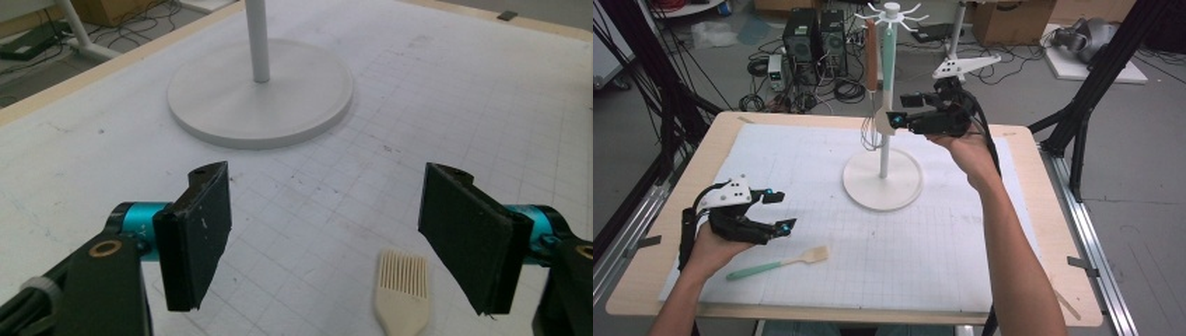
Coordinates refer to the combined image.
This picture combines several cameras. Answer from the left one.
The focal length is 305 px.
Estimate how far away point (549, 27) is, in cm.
48.3
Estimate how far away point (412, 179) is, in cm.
26.0
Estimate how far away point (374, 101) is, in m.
0.34
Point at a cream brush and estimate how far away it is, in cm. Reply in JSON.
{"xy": [400, 287], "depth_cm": 19.0}
